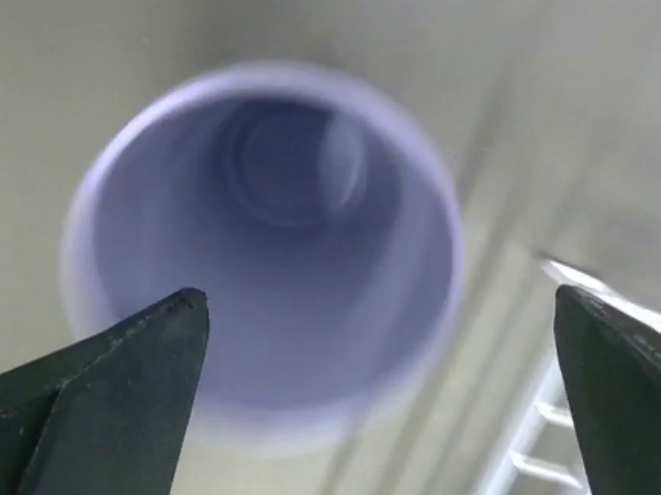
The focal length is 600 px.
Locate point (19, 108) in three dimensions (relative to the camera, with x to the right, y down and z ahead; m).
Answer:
(-0.123, -0.056, 0.244)

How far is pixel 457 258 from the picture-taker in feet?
0.476

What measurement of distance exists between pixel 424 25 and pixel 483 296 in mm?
125

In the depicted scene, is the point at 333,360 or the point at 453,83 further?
the point at 453,83

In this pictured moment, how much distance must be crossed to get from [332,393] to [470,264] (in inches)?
5.53

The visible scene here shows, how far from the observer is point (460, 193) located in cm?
26.3

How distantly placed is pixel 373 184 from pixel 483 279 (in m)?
0.072

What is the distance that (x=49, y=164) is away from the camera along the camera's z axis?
0.251 m

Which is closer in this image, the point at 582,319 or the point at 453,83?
the point at 582,319

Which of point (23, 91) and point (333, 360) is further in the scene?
point (23, 91)

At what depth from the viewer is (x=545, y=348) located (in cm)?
28.9

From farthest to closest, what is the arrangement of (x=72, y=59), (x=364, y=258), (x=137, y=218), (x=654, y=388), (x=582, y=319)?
(x=72, y=59), (x=364, y=258), (x=137, y=218), (x=582, y=319), (x=654, y=388)

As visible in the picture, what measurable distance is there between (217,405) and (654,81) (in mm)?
228

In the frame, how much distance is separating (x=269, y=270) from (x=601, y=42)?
6.70 inches

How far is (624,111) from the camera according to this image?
25.4 cm

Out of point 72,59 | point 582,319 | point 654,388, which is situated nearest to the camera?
point 654,388

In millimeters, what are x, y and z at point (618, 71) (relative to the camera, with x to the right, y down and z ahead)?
(126, -77, 249)

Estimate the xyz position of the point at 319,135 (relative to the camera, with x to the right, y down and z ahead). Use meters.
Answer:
(-0.004, -0.047, 0.252)

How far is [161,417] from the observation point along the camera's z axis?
0.125 metres

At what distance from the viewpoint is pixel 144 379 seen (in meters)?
0.116

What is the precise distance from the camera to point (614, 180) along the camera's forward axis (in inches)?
10.40

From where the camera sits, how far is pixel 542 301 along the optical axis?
28.1cm

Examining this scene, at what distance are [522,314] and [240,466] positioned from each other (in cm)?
15.6
